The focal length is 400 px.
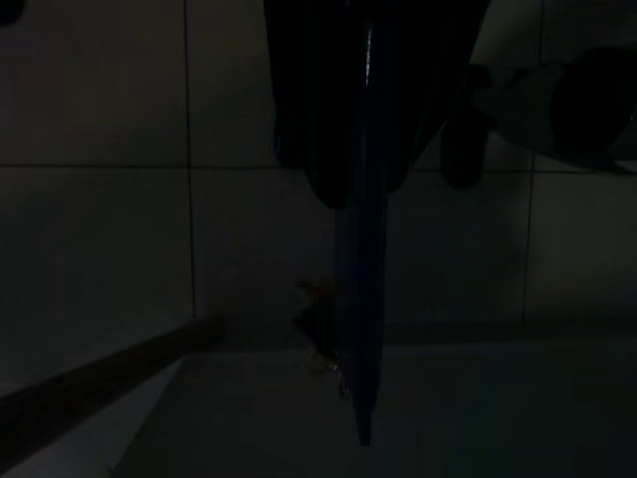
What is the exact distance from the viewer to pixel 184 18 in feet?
1.939

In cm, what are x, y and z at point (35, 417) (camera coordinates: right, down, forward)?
(-20.3, 12.3, 27.9)

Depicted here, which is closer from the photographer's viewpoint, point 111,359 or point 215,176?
point 111,359

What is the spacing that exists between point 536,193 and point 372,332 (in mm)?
710

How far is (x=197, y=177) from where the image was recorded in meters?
0.628

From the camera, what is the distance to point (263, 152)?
625mm

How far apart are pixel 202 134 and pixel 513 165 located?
51.4cm

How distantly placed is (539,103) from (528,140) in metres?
0.059

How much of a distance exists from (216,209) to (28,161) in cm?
30.4

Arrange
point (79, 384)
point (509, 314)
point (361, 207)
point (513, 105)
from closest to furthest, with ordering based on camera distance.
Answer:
point (361, 207) → point (79, 384) → point (513, 105) → point (509, 314)

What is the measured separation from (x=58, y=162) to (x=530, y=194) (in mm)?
778

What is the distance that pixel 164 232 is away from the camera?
632 mm

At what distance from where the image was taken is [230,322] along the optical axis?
0.657 meters

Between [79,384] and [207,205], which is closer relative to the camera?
[79,384]

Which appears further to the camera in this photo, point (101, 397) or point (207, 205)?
point (207, 205)

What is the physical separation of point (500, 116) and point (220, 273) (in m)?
0.476

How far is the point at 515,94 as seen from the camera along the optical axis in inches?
19.13

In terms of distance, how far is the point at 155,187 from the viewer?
0.624 meters

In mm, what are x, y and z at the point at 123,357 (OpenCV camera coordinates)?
(-199, 113, 400)

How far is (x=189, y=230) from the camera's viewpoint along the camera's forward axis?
24.97 inches

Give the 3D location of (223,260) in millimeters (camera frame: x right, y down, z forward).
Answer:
(-156, 23, 645)

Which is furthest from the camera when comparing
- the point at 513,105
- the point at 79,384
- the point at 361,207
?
the point at 513,105

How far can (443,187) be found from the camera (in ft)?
2.150
